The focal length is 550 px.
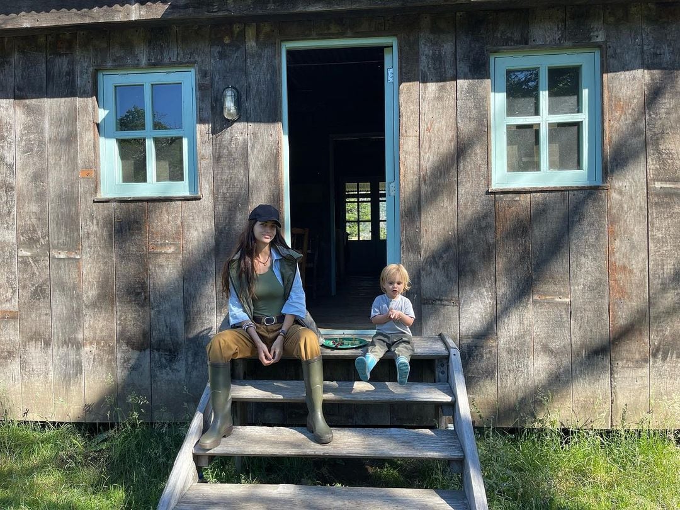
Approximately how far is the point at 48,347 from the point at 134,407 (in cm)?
76

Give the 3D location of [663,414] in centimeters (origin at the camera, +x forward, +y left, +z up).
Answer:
(354, -210, -103)

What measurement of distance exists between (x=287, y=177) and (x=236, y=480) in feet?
6.56

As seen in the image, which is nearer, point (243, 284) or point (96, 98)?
point (243, 284)

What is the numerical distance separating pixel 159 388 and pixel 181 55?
234cm

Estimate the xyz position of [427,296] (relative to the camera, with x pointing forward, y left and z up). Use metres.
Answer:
(3.69, -0.59, -0.28)

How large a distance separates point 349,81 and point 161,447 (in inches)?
229

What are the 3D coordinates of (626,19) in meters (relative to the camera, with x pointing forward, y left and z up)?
(3.53, -1.85, 1.52)

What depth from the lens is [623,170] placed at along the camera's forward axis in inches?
139

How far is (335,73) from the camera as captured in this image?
7301 millimetres

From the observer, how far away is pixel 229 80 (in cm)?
377

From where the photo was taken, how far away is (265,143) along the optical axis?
3.77 meters

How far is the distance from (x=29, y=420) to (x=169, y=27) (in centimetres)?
298

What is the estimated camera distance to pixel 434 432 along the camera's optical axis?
3053 mm

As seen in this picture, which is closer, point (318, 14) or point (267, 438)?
point (267, 438)

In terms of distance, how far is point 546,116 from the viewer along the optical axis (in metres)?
3.62

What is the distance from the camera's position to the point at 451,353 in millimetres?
3219

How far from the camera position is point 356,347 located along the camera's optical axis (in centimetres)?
342

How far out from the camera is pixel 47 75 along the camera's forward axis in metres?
3.91

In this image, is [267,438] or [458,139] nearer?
[267,438]

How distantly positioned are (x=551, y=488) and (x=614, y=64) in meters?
2.66
